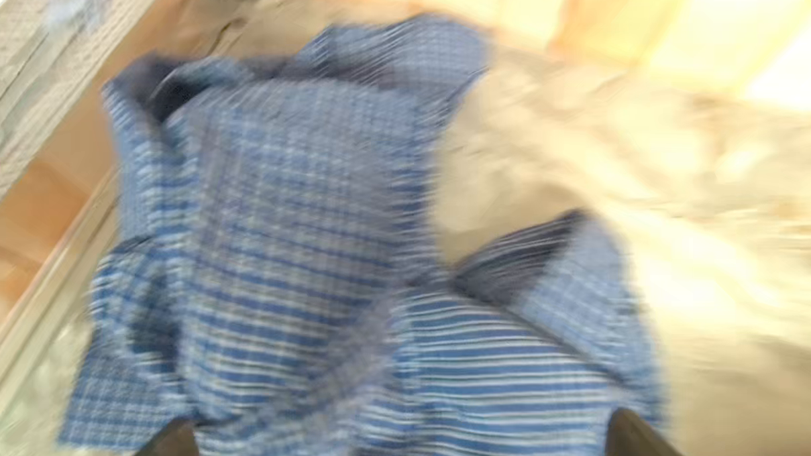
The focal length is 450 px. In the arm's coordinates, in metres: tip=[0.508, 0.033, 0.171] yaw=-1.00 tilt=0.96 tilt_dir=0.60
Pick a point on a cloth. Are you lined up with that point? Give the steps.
Cloth: at (398, 395)
Going straight down, the gripper lands at: (406, 437)
Error right in the picture ≈ -0.003 m
Error up in the picture ≈ 0.015 m
Picture right, in the arm's axes = (cos(yaw), sin(yaw)) = (cos(-1.00), sin(-1.00)) = (0.540, -0.841)
Picture up, in the arm's axes = (-sin(yaw), cos(yaw)) = (0.841, 0.540)
Move = error right × picture right + error up × picture up = -0.003 × (0.540, -0.841) + 0.015 × (0.841, 0.540) = (0.011, 0.011) m
New position = tip + move = (0.508, 0.033) + (0.011, 0.011) = (0.519, 0.044) m
Length of the move = √(0.011² + 0.011²) = 0.016 m
Lined up (within 0.02 m)? 0.016 < 0.02, so yes
